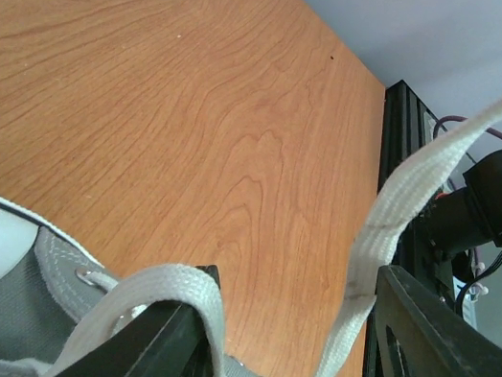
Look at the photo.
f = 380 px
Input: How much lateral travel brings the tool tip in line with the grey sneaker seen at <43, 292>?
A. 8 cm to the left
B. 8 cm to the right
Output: A
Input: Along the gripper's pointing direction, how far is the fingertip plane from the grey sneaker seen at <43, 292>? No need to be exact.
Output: 2 cm.
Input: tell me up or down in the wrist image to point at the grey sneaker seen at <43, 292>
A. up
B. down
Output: B
